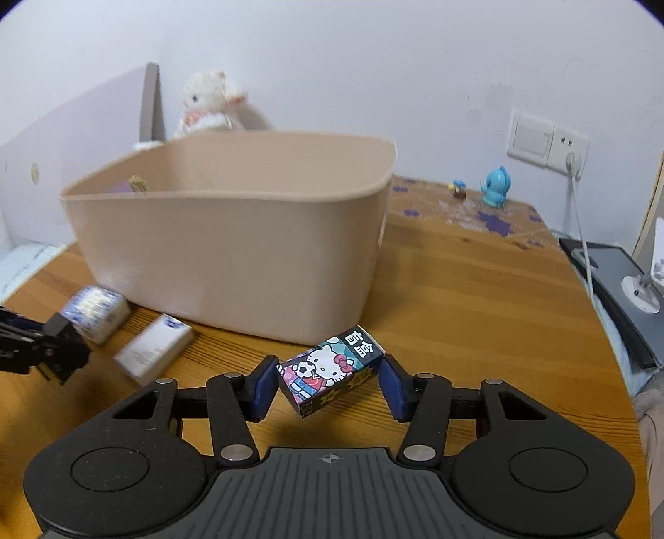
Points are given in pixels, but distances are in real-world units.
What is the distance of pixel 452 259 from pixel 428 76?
363 mm

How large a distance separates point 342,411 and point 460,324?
5.05 inches

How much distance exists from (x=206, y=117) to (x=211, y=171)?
225 millimetres

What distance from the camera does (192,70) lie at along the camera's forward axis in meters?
0.517

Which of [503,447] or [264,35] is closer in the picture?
[503,447]

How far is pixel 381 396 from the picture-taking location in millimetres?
190

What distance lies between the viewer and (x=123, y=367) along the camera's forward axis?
18.3 cm

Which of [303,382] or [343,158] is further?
[343,158]

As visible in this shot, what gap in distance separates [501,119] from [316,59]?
361 millimetres

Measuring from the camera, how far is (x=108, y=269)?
21.8cm

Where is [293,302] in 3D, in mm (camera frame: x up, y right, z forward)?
(-7, -22, 182)

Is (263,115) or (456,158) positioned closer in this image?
(456,158)

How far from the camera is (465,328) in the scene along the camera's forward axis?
0.239 meters

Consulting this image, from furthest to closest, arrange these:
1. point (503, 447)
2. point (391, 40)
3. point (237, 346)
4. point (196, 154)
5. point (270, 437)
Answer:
point (391, 40) > point (196, 154) > point (237, 346) > point (270, 437) > point (503, 447)

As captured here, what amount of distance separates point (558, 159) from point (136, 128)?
35.96 inches

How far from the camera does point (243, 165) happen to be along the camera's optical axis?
1.112 feet

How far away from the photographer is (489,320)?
24.7 centimetres

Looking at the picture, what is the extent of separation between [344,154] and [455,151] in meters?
0.318

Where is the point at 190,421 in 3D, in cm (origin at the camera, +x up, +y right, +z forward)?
(-7.8, -8.4, 16.0)

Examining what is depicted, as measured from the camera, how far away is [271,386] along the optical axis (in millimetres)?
119

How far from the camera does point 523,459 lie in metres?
0.048

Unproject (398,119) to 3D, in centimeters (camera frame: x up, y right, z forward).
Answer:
(31.5, 12.3, 50.0)

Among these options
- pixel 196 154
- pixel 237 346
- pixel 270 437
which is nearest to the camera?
pixel 270 437
